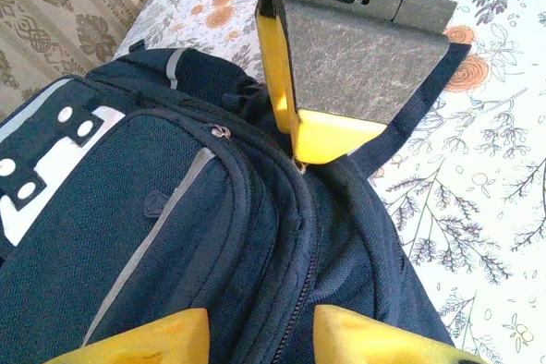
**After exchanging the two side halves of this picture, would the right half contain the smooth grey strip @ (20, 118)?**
yes

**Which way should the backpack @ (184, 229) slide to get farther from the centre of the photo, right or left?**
left

